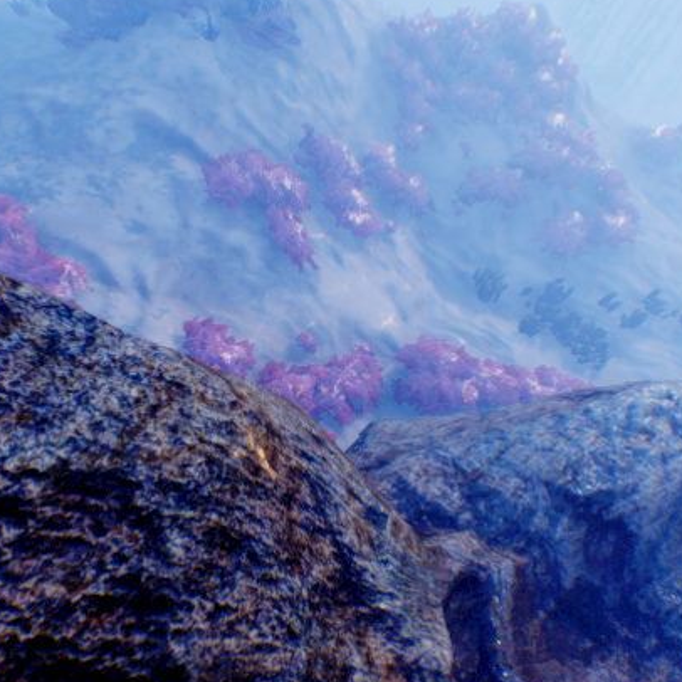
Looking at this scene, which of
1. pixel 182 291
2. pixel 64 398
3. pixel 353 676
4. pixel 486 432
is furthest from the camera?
pixel 182 291

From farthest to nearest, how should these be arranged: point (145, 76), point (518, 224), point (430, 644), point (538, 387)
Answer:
point (518, 224)
point (145, 76)
point (538, 387)
point (430, 644)

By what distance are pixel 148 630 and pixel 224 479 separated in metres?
0.55

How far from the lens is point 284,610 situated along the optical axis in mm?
1889

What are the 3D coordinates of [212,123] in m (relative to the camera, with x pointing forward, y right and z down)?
(12.41, -3.03, -5.06)

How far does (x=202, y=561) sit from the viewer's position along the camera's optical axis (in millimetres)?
1710

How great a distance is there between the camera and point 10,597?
131 cm

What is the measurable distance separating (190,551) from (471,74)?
62.6 feet

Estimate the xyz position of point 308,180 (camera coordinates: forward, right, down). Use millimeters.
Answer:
(13263, -854, -3934)

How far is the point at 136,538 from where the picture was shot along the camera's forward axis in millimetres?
1591

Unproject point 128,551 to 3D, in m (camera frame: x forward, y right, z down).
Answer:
(1.56, -0.64, 0.63)

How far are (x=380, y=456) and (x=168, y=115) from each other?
10.1 meters

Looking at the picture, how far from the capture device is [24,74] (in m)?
12.4

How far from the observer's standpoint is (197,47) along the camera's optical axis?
1288 centimetres

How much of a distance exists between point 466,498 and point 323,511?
112 inches

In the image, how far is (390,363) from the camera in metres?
11.2

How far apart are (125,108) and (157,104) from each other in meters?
0.70

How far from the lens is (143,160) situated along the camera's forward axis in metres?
11.3

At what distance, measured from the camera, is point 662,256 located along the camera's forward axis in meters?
17.5

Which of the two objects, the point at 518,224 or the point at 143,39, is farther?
the point at 518,224

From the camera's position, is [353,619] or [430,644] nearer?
[353,619]

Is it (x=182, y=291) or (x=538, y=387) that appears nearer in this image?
(x=182, y=291)

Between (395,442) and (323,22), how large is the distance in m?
13.5
